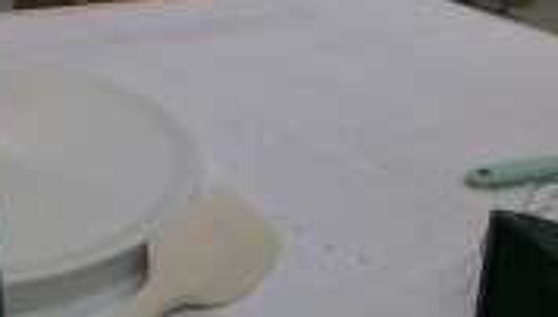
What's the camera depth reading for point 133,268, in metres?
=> 0.24m
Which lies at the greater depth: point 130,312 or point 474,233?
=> point 474,233
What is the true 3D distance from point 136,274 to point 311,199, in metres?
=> 0.10m
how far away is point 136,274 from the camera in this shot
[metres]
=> 0.24m
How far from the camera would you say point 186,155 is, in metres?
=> 0.31m
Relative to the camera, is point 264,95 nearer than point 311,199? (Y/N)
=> N
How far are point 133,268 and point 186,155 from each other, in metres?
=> 0.08m
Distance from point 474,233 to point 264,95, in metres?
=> 0.16m
